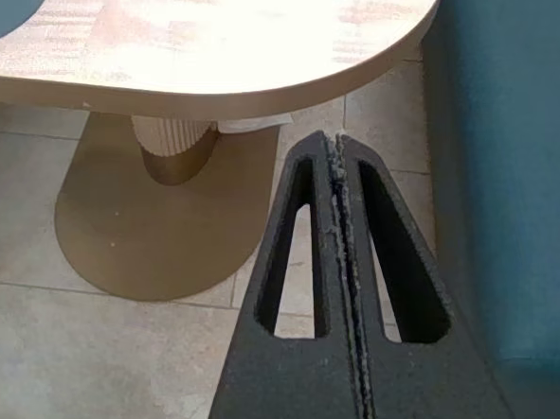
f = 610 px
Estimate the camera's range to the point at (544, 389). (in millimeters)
600 millimeters.
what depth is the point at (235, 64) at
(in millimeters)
302 millimeters.
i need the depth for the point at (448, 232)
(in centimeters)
78.4 centimeters.
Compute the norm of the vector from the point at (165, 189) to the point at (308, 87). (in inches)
35.3 inches.
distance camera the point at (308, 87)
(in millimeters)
301 millimeters.
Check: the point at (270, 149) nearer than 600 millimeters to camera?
No.
